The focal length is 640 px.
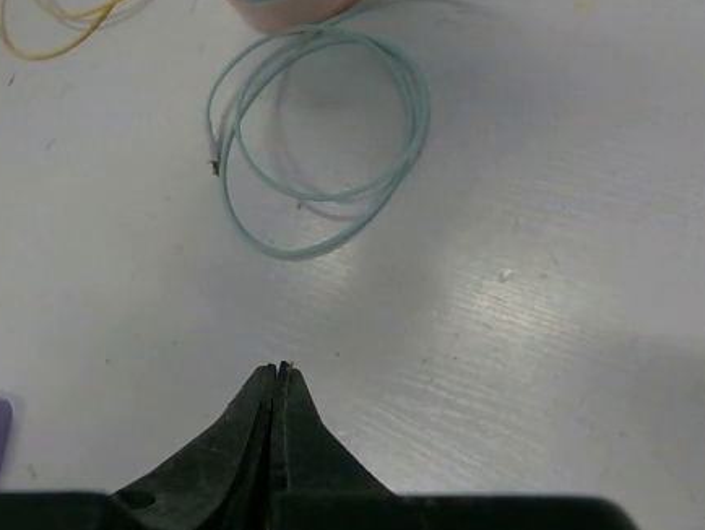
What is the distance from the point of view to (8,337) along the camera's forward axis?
1.283 ft

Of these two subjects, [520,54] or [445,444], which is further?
[520,54]

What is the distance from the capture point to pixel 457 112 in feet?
0.989

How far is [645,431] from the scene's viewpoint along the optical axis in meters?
0.237

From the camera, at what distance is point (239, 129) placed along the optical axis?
353mm

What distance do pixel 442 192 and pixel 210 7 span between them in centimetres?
19.8

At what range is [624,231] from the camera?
0.259 m

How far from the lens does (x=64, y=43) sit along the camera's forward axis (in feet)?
1.438

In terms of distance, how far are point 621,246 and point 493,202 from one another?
5.5 cm

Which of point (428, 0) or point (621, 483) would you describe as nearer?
point (621, 483)

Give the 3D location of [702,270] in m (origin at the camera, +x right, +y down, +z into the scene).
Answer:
(0.128, 0.002, 0.244)

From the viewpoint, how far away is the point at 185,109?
373 mm

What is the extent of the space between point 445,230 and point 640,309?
3.35 inches

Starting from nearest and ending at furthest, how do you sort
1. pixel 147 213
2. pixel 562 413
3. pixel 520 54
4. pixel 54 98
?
pixel 562 413 < pixel 520 54 < pixel 147 213 < pixel 54 98

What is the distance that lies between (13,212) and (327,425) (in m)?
0.277

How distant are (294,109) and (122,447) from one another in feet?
0.669

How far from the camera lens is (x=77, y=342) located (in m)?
0.365

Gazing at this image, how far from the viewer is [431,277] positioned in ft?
0.938

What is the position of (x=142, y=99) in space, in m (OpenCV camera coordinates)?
(-0.130, -0.102, 0.391)

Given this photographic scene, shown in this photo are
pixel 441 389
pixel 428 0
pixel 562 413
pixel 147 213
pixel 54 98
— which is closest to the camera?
pixel 562 413

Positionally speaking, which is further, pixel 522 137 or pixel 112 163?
pixel 112 163

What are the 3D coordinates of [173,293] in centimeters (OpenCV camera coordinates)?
(-9.9, 1.6, 34.4)

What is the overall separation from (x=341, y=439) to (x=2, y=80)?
378 millimetres
